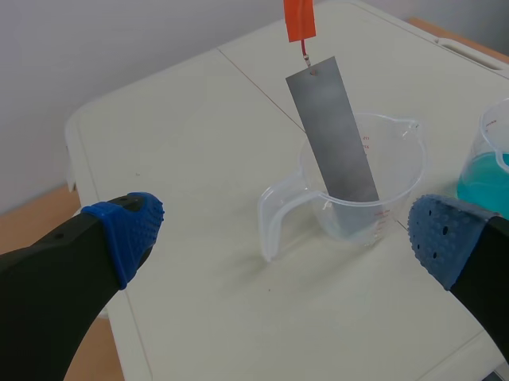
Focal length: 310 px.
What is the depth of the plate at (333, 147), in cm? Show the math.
Physical span ≈ 4.3 cm
Edge pixels: (310, 143), (357, 127)
Span in the image = √((357 - 310)² + (143 - 127)²) = 50 px
Depth = focal length × physical span / span in the image = 310 × 4.3 / 50 = 26.7 cm
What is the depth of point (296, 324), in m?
0.252
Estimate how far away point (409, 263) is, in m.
0.268
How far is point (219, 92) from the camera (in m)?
0.451
